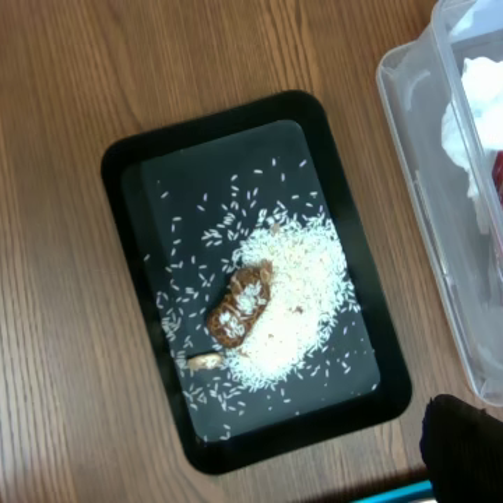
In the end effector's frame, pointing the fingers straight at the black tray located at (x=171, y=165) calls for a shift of 3.3 centimeters to the left and 3.4 centimeters down.
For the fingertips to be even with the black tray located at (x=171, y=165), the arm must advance 31.9 centimeters.
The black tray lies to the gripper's left.
